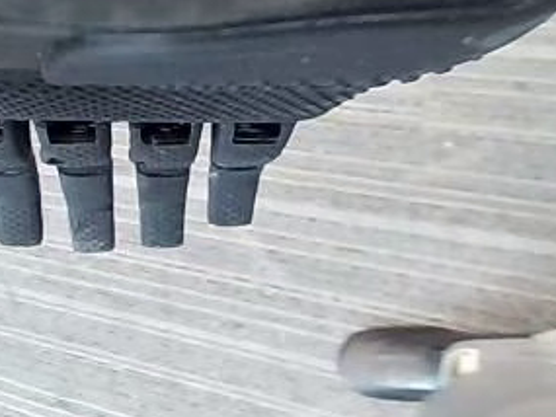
Along the viewing direction, how far away is point (176, 76), in millimeters?

71 mm.

How much distance separates the camera from point (84, 275), in millimeters?

624 mm.

What's the distance to point (424, 2) from the camera position, in millimeters?

69 mm.

From the camera, how far is point (473, 43), in millimeters?

78 mm.

